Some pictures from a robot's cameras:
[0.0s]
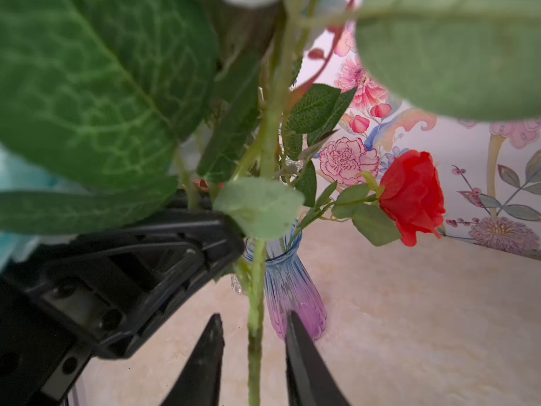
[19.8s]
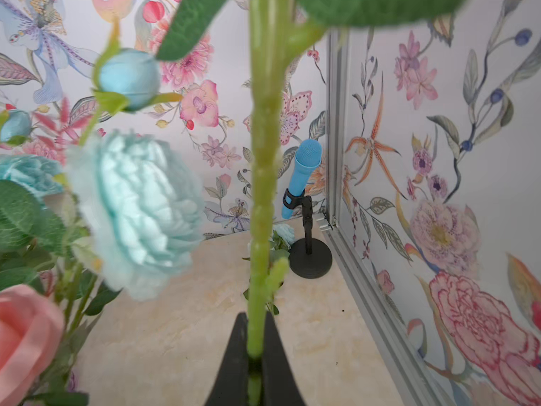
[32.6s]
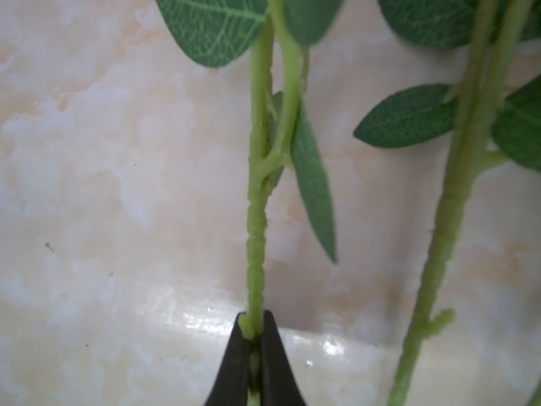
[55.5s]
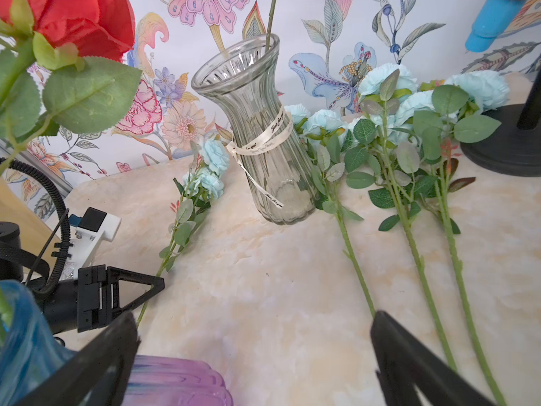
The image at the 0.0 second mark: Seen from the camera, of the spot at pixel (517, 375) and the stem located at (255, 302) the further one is the spot at pixel (517, 375).
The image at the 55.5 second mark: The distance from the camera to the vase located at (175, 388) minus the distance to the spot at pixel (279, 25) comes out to -19.6 cm.
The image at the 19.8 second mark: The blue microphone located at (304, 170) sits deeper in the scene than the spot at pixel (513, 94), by 20.8 cm.
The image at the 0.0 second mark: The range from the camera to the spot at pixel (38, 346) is 8.3 cm.
